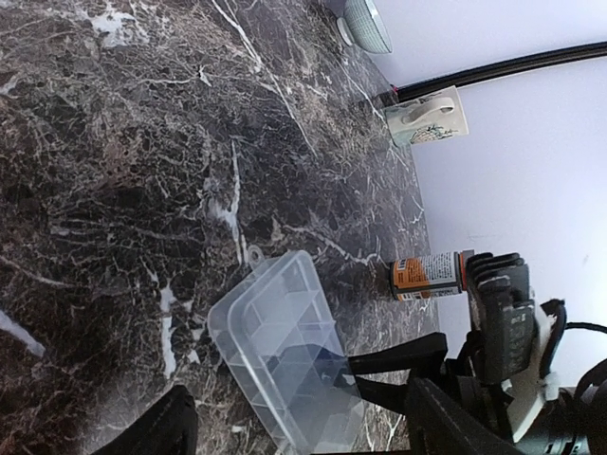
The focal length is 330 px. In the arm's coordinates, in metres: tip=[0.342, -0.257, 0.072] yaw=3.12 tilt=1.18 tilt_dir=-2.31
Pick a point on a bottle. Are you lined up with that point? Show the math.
Bottle: at (434, 275)
Spot straight below the gripper: (181, 382)
Error right in the image ≈ 0.298 m
Error up in the image ≈ 0.090 m
Image right, in the arm's axes = (cos(yaw), sin(yaw)) = (cos(3.12), sin(3.12)) = (-1.000, 0.022)
Image up, in the arm's axes = (-sin(yaw), cos(yaw)) = (-0.022, -1.000)
Move = error right · image right + error up · image up = 0.298 · (-1.000, 0.022) + 0.090 · (-0.022, -1.000) = (-0.300, -0.083) m
Goal = tip + move = (0.342, -0.257) + (-0.300, -0.083) = (0.042, -0.340) m
Length of the move = √((-0.300)² + (-0.083)²) = 0.311 m
Lined up (within 0.02 m)? 0.311 ≥ 0.02, so no
